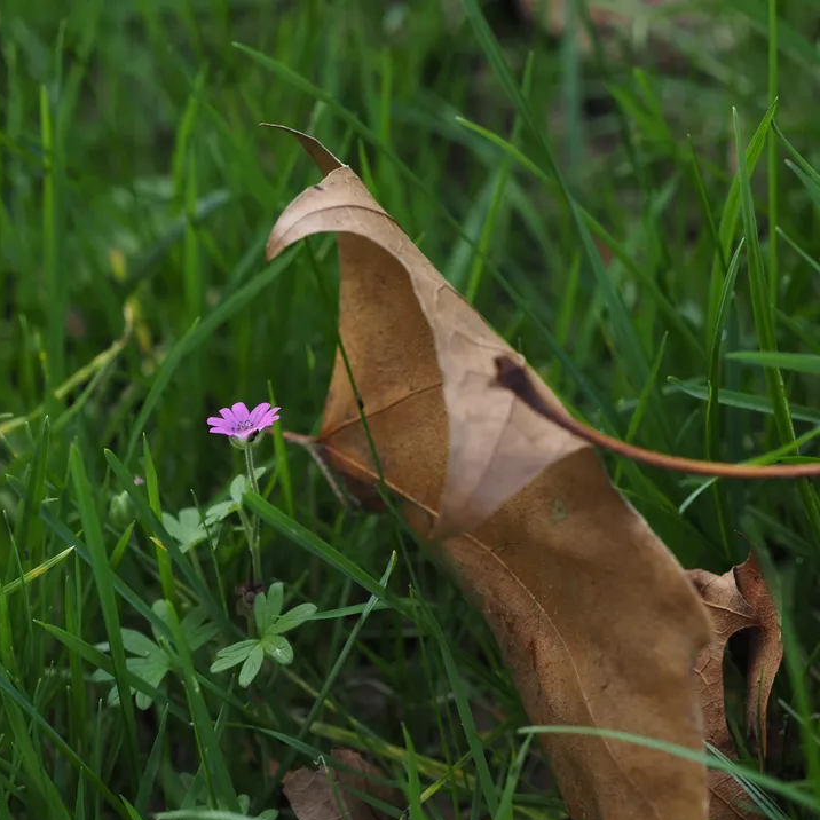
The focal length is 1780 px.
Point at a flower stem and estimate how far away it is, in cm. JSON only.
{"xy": [251, 520], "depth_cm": 32.1}
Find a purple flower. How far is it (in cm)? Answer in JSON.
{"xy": [243, 422], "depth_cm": 30.0}
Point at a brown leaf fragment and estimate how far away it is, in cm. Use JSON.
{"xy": [763, 667], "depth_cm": 29.1}
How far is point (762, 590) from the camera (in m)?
0.292
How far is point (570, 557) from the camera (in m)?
0.275
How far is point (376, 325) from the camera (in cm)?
31.2
